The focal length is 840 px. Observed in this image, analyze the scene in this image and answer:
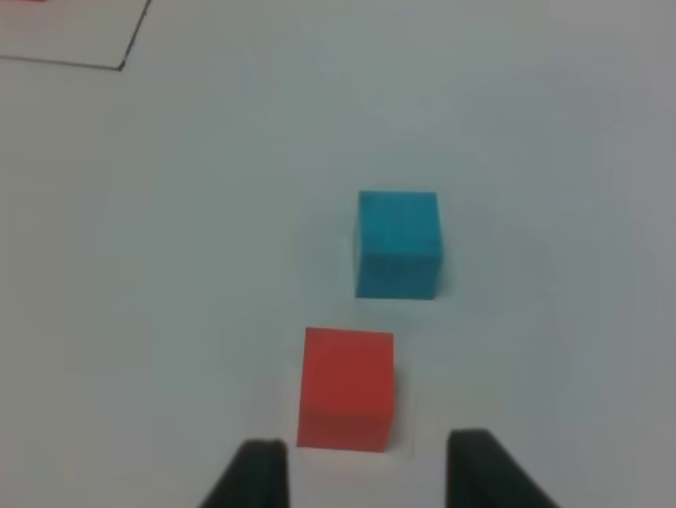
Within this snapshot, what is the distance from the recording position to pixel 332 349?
370mm

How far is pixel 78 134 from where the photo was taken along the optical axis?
0.493 meters

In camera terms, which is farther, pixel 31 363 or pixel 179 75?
pixel 179 75

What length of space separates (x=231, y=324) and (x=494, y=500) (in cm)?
33.4

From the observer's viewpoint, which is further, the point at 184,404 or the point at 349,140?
the point at 349,140

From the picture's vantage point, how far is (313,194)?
481 mm

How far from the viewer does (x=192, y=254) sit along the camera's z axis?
17.57 inches

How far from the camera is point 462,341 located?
428 millimetres

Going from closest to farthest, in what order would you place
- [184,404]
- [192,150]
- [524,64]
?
[184,404]
[192,150]
[524,64]

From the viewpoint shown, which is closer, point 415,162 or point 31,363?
point 31,363

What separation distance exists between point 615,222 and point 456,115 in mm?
118

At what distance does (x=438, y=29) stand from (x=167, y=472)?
362 millimetres

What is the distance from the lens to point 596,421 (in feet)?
1.330

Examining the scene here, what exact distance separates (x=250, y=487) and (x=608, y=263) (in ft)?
1.322

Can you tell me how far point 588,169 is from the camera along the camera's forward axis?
0.513m

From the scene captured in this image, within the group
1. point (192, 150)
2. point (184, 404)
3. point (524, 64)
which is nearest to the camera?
point (184, 404)

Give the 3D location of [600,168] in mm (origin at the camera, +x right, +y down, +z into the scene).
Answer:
(159, -52, 515)

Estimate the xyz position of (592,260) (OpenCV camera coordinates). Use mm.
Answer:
(141, 4, 469)

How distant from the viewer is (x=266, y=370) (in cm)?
40.6

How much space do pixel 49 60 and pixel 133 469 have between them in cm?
28.4

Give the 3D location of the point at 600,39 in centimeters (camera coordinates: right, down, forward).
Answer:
(18.3, -15.0, 59.6)

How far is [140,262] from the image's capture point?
440 mm

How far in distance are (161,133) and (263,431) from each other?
203mm
